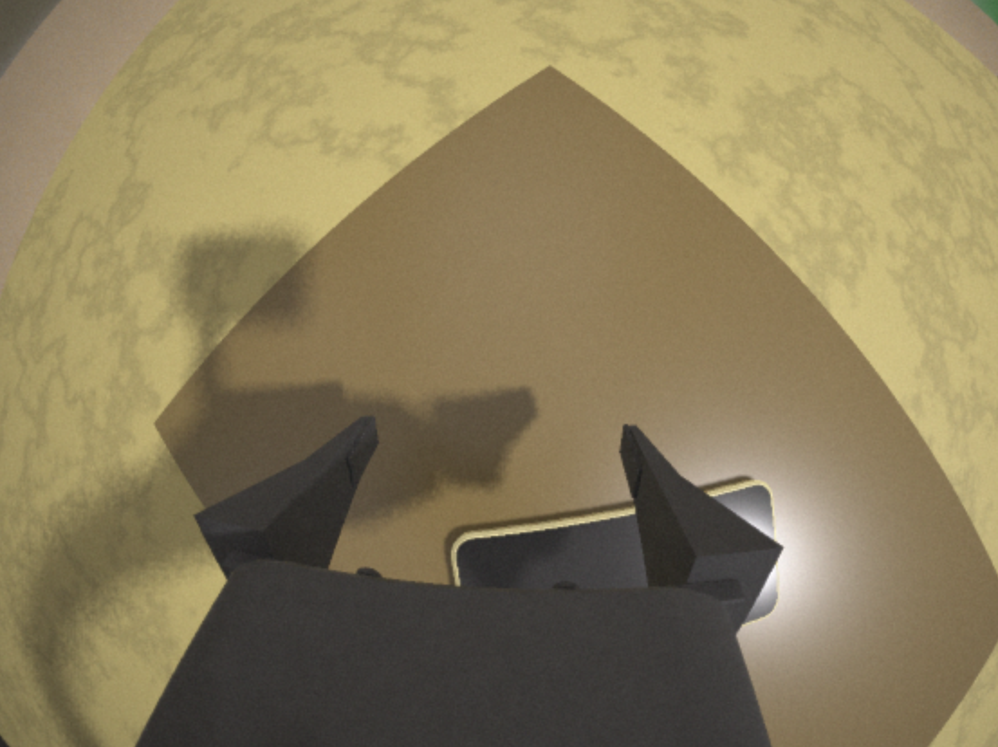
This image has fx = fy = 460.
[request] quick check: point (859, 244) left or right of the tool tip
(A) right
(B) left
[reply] (A)
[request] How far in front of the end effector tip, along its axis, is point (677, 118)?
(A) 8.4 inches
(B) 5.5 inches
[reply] (B)
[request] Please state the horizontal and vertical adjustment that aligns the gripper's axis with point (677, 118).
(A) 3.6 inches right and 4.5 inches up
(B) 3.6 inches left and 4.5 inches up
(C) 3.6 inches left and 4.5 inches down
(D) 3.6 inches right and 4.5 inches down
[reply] (A)
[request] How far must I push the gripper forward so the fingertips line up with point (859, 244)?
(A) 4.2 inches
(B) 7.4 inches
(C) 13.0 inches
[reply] (A)
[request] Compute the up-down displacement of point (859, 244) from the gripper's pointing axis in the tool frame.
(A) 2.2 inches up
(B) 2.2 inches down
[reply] (A)
